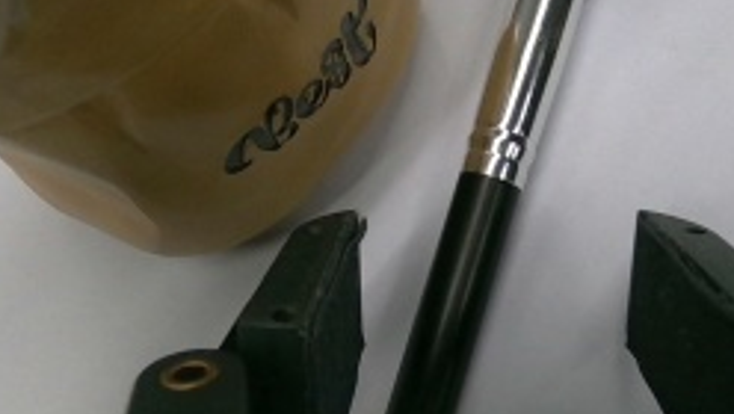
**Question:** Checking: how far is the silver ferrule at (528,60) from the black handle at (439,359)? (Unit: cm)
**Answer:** roughly 5.7 centimeters

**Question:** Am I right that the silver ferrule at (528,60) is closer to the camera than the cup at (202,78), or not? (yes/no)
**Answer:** no

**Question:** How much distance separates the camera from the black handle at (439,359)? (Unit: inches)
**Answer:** roughly 4.3 inches

